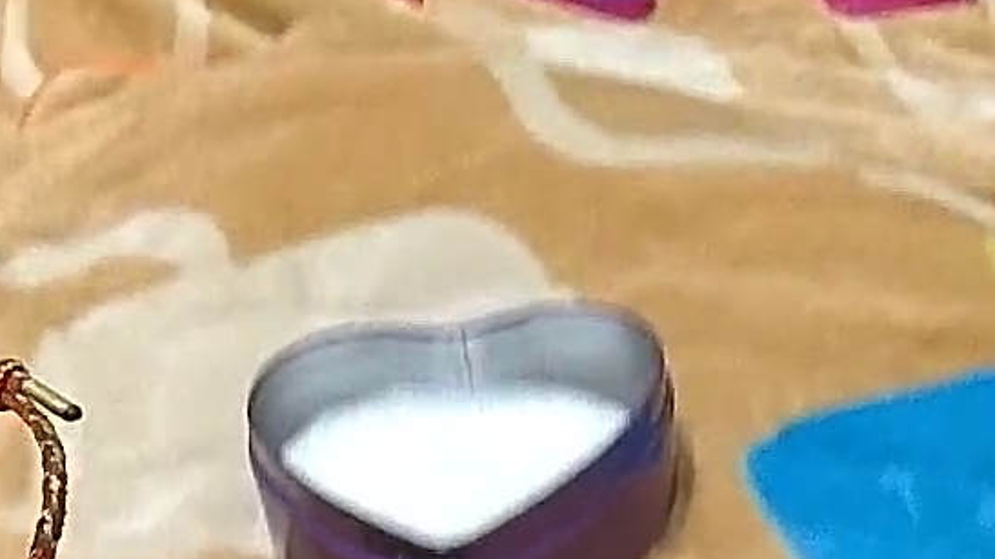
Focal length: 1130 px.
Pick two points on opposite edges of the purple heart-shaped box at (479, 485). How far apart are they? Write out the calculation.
True size ≈ 9.4 cm
Edge pixels: (265, 509), (681, 463)
Apparent size = sqrt((681 - 265)^2 + (509 - 463)^2) = 419 px
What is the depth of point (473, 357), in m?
0.288
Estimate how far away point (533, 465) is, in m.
0.254
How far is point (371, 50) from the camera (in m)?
0.447
